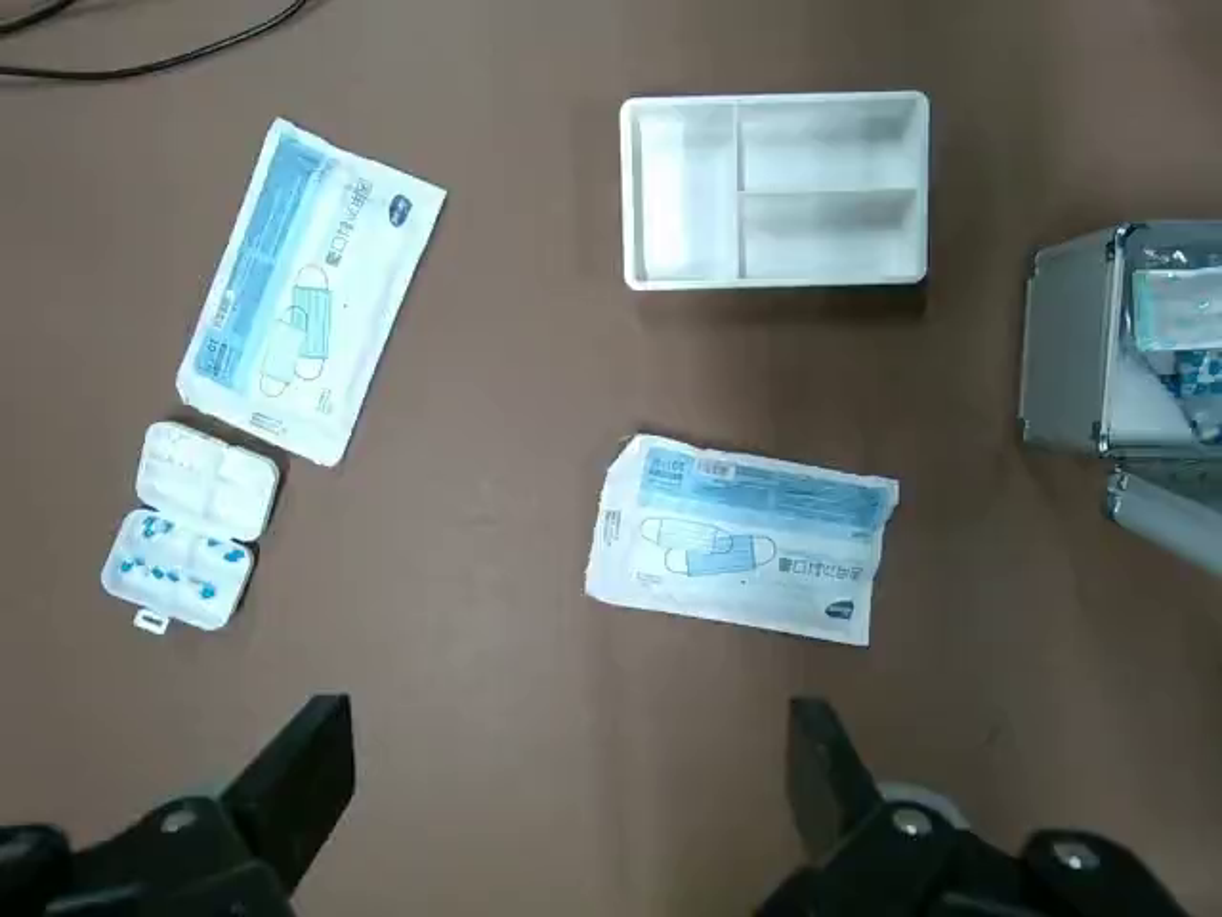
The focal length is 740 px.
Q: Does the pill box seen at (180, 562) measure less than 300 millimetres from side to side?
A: Yes.
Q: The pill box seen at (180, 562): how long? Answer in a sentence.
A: It measures roughly 176 millimetres.
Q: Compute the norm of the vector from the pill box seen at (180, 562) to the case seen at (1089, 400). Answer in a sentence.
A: It's about 718 millimetres.
